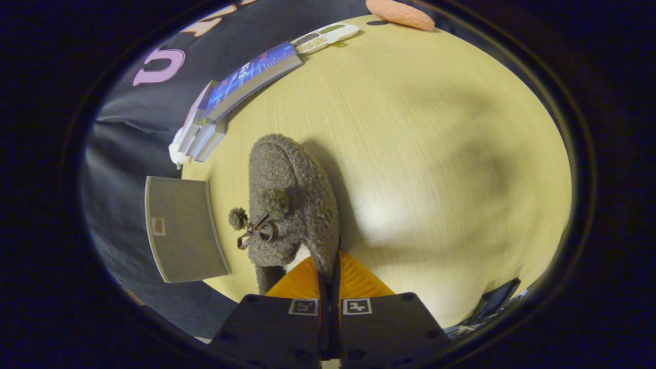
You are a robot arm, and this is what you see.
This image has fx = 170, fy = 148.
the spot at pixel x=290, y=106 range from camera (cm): 23.5
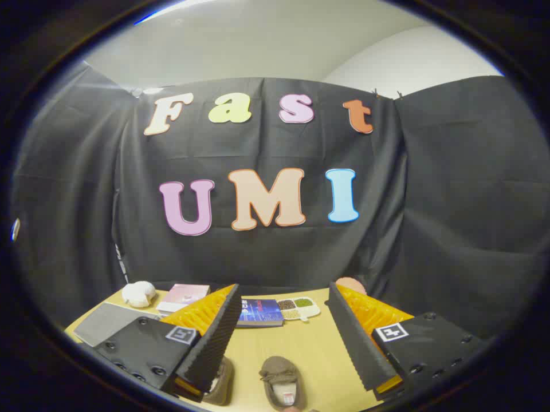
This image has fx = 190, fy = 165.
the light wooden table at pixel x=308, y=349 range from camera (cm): 38.2
